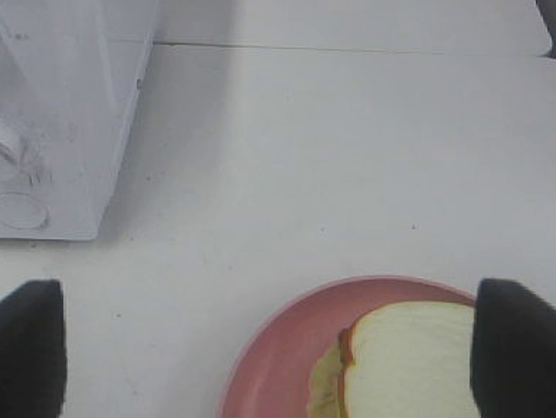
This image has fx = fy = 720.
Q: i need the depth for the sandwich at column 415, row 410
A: About 15.0 inches.
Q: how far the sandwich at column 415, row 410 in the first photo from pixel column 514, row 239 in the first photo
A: ~7.7 inches
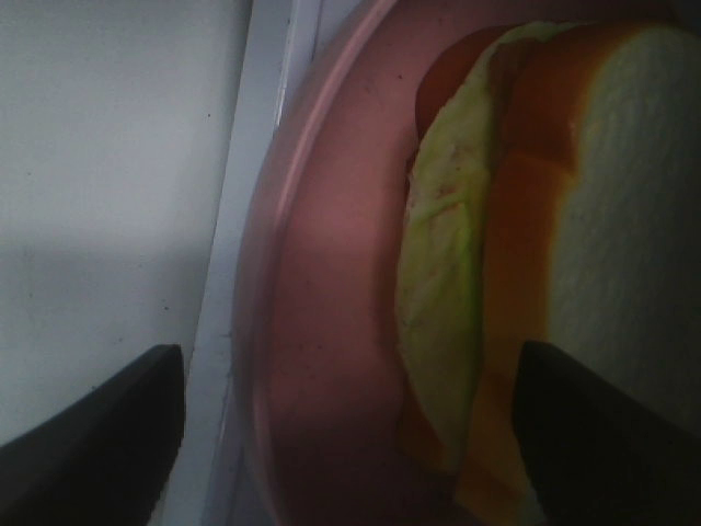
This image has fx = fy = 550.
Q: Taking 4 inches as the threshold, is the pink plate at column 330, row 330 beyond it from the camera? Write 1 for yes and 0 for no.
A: 1
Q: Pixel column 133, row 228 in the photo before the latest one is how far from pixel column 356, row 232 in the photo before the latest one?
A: 6.3 inches
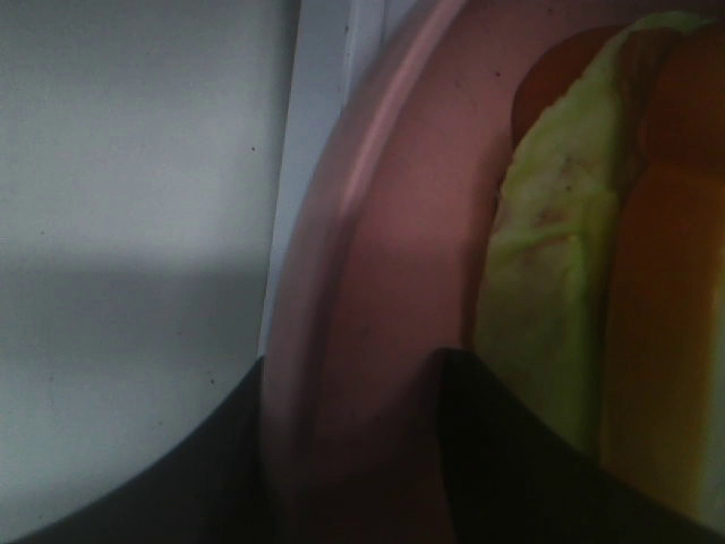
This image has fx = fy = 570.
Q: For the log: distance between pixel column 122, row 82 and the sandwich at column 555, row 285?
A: roughly 4.4 inches
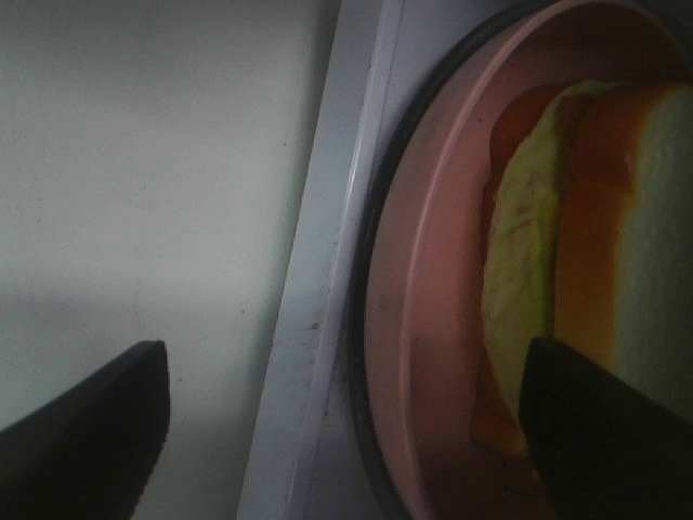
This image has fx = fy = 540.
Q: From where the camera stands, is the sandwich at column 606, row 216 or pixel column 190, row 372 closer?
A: Going with the sandwich at column 606, row 216.
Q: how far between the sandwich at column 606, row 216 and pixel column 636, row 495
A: Approximately 3.9 inches.
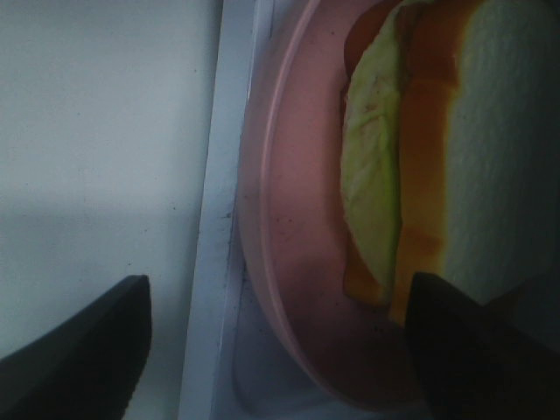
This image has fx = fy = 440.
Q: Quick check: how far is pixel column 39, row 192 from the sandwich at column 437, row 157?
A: I get 6.2 inches.
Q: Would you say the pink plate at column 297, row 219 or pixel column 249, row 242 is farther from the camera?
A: Probably the pink plate at column 297, row 219.
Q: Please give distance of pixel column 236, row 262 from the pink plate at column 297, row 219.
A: approx 1.2 inches
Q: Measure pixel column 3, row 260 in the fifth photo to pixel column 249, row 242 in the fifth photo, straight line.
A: Best guess: 4.0 inches.
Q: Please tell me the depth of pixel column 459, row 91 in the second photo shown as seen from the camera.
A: It's roughly 6.1 inches from the lens.
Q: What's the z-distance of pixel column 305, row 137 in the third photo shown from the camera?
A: Somewhere near 5.3 inches.
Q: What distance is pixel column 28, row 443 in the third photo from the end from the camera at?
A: Somewhere near 5.4 inches.
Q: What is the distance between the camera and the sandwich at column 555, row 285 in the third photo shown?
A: About 4.6 inches.
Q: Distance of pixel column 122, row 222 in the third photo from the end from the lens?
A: I'd say 5.6 inches.
